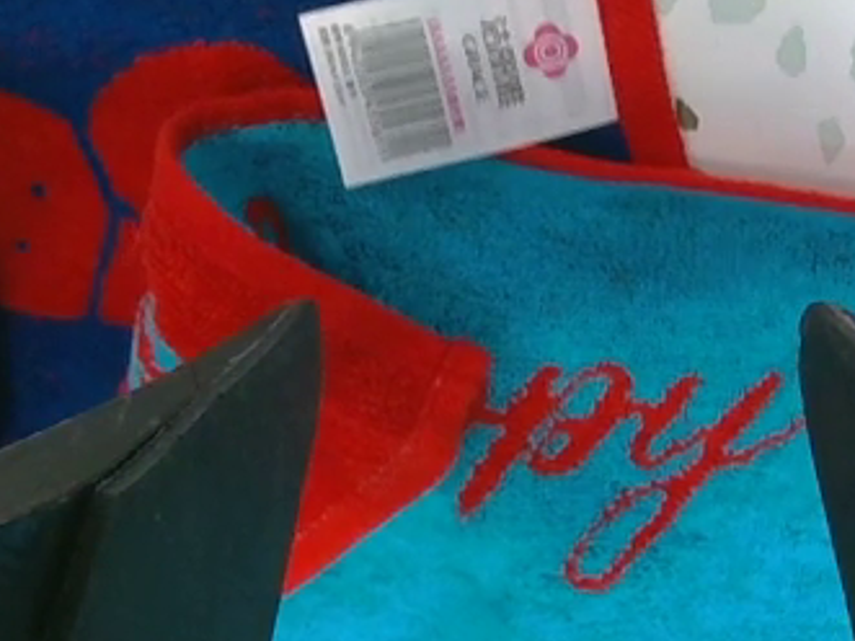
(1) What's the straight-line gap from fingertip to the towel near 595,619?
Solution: 94 millimeters
